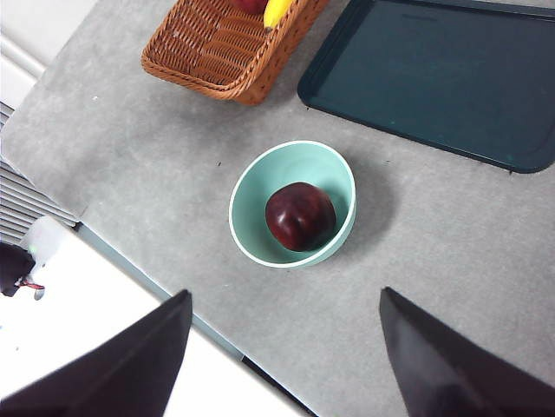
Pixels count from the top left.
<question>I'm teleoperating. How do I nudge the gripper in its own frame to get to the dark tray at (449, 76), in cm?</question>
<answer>16.0 cm to the right, 5.3 cm up and 29.7 cm forward, relative to the hand.</answer>
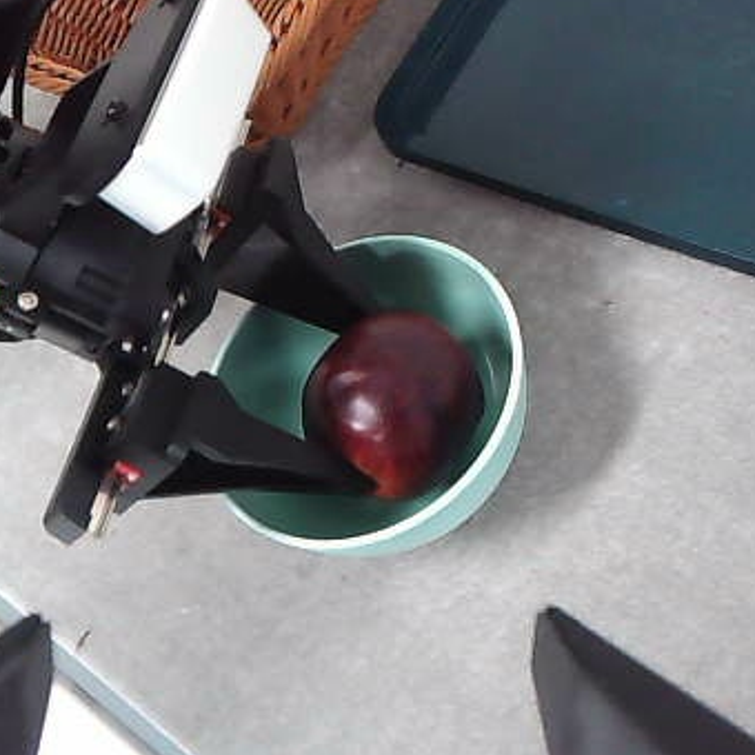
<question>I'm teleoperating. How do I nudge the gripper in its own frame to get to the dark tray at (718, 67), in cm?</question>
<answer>16.6 cm to the right, 5.2 cm up and 30.6 cm forward, relative to the hand.</answer>
